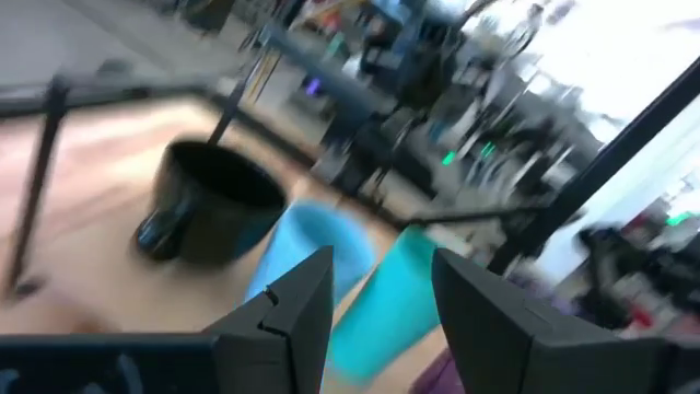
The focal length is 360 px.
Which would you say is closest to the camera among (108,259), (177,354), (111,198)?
(177,354)

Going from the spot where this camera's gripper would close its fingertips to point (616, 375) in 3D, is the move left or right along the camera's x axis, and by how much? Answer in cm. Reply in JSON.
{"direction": "right", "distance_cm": 2.1}

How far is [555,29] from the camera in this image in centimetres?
297.6

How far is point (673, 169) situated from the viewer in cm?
265.1

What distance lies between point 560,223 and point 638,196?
2.809 m

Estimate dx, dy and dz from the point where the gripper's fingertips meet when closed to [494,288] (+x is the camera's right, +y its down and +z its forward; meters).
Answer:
(0.020, 0.000, -0.034)

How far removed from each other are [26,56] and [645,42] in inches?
172.04

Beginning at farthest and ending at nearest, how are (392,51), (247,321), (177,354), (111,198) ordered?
(392,51)
(111,198)
(247,321)
(177,354)

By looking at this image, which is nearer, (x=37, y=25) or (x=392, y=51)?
(x=392, y=51)

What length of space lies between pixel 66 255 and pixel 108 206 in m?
0.086

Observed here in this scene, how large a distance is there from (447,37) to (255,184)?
34.0cm

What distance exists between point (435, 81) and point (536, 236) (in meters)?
0.366

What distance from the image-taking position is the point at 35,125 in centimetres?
42.7

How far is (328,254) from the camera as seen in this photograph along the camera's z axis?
0.099 m

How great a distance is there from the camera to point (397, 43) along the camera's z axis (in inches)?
19.58

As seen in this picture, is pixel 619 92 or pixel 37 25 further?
pixel 619 92

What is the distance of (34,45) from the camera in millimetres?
2202

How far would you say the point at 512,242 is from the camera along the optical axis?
2.234 ft

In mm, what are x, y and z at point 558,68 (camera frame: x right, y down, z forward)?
(1771, -1140, 3029)

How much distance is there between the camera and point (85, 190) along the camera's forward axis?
0.394 meters

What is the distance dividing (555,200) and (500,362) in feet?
2.188

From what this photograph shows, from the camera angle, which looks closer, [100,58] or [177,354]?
[177,354]

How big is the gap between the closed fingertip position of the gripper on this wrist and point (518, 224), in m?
0.642

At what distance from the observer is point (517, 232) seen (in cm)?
67.4

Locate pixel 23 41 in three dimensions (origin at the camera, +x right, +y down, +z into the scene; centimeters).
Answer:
(-203.7, -98.5, 217.2)

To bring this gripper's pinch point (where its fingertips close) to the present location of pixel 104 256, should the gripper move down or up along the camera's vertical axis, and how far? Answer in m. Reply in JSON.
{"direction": "down", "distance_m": 0.036}

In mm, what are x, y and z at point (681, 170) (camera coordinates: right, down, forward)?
(2471, -228, 2634)
